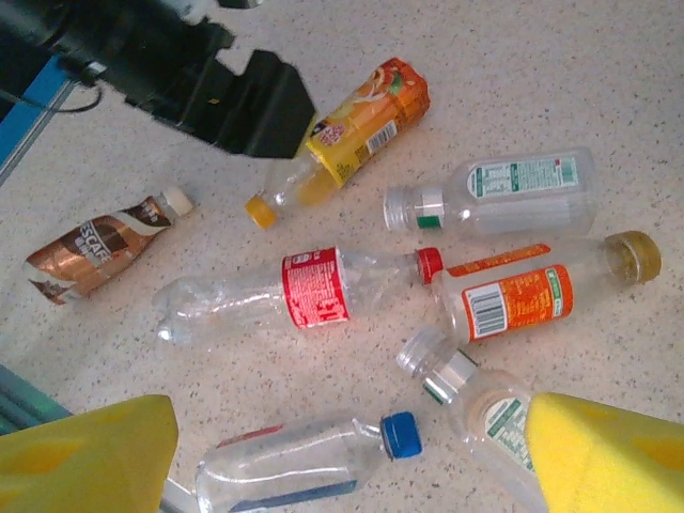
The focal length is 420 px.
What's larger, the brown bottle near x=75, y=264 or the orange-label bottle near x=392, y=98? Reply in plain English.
Looking at the brown bottle near x=75, y=264 and the orange-label bottle near x=392, y=98, the one that is larger in reality is the brown bottle.

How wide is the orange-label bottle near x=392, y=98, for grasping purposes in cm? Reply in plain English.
The breadth of the orange-label bottle near x=392, y=98 is about 5.5cm.

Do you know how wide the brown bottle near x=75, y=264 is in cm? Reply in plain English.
The brown bottle near x=75, y=264 measures 5.6cm across.

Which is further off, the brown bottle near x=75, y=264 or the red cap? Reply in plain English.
Out of the brown bottle near x=75, y=264 and the red cap, the one further from the camera is the brown bottle.

